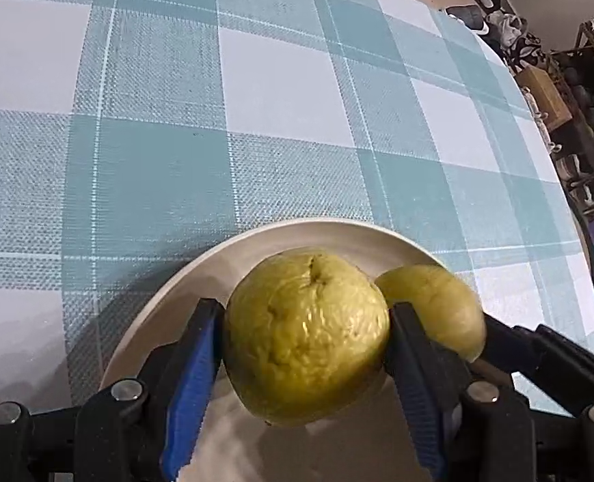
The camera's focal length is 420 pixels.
Tell me: the spot at pixel 214,142 or the spot at pixel 49,386, which is nearer the camera?
a: the spot at pixel 49,386
b: the spot at pixel 214,142
a: the spot at pixel 49,386
What depth would a depth sensor at the camera report for the spot at pixel 547,26?
a: 39 centimetres
b: 85 centimetres
c: 184 centimetres
c: 184 centimetres
Range to the spot at pixel 316,94?
a: 26 centimetres
b: 55 centimetres
c: 117 centimetres
d: 12 centimetres
a: 26 centimetres
